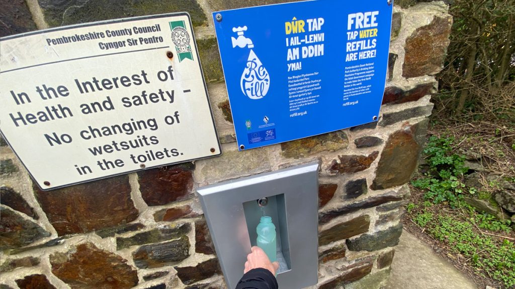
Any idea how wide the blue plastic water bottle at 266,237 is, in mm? 64 mm.
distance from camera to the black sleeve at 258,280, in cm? 90.8 cm.
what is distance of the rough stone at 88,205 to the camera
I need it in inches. 34.5 in.
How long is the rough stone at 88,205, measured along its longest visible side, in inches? 10.0 in.
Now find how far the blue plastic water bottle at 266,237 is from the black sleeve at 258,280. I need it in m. 0.185 m.
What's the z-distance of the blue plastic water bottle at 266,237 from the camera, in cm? 107.3 cm.
